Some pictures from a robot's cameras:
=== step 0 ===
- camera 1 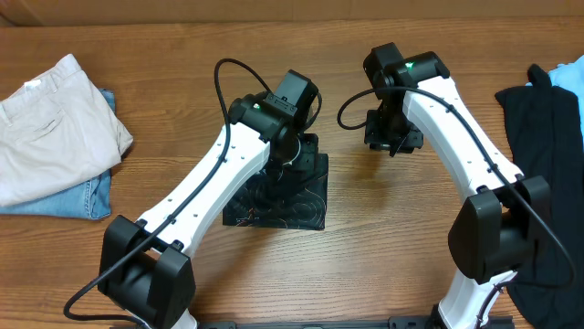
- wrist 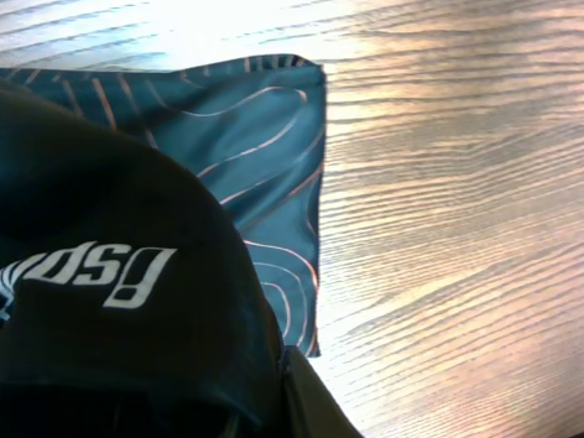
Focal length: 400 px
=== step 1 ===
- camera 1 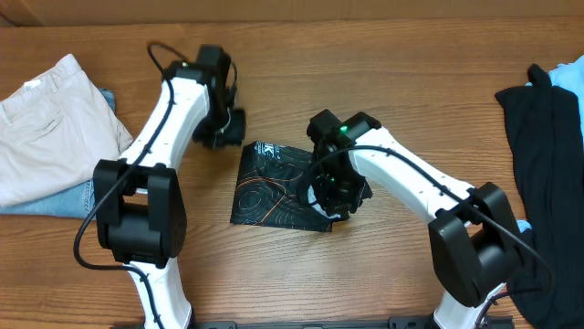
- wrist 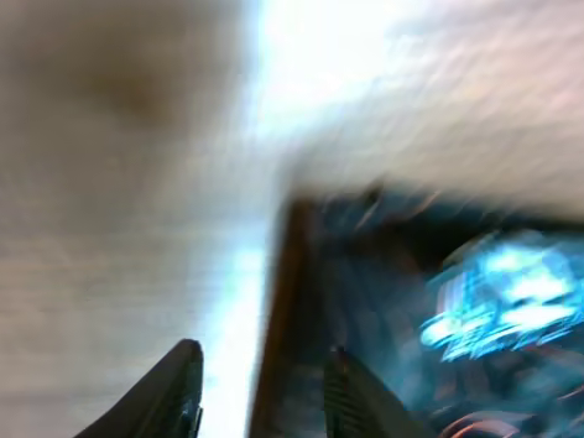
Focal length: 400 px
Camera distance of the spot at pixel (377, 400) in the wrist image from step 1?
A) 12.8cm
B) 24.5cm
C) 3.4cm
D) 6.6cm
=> D
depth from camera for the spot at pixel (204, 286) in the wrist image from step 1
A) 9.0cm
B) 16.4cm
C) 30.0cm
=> B
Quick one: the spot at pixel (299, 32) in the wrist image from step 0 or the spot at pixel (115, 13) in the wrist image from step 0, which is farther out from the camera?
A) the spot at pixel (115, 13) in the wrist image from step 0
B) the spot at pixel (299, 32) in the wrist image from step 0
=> B
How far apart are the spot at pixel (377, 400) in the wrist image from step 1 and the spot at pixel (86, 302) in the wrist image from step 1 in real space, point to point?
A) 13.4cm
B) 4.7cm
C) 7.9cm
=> A
